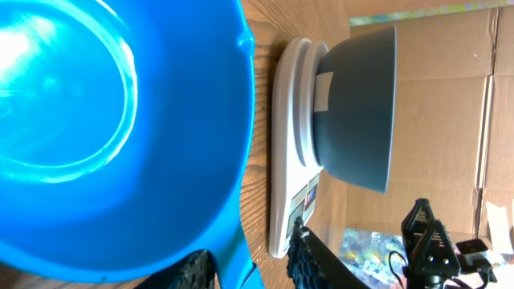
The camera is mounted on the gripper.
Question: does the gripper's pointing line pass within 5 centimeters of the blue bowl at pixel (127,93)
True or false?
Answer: False

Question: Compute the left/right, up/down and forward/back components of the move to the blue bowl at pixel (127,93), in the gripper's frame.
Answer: Left by 5.2 centimeters, up by 4.5 centimeters, forward by 3.3 centimeters

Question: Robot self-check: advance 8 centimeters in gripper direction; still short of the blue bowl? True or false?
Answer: False

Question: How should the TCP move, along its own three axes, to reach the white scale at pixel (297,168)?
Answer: Right by 3.9 centimeters, down by 6.1 centimeters, forward by 14.9 centimeters

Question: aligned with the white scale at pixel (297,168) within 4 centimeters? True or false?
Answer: False

